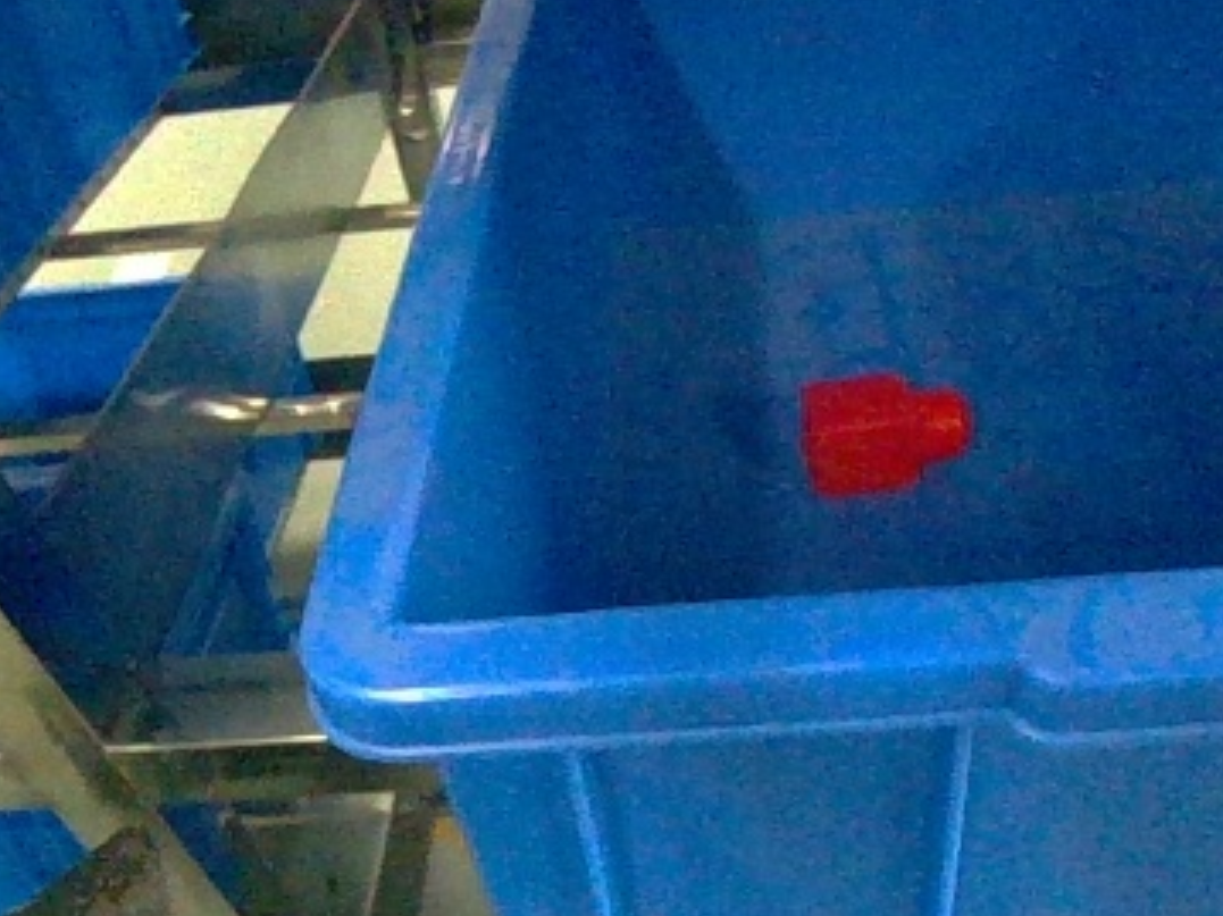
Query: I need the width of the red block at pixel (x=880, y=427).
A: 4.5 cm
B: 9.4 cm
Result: A
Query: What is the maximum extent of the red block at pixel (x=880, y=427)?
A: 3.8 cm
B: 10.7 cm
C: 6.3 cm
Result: C
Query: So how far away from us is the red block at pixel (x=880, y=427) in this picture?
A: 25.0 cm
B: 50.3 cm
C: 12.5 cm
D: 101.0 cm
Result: B
